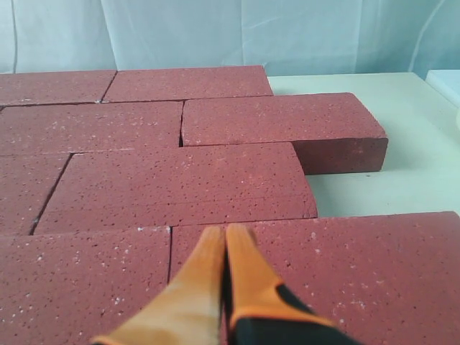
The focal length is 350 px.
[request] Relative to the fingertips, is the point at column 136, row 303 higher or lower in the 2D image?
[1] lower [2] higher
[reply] 1
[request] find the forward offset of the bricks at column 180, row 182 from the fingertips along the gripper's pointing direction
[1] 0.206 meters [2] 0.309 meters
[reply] 1
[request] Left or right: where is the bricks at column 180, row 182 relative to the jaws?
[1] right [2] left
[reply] 2
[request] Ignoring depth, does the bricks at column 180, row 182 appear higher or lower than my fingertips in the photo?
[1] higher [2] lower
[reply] 1
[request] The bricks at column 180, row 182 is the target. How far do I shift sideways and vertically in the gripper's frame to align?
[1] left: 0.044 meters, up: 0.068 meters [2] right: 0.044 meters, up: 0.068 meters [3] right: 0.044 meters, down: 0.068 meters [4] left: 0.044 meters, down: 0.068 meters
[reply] 4
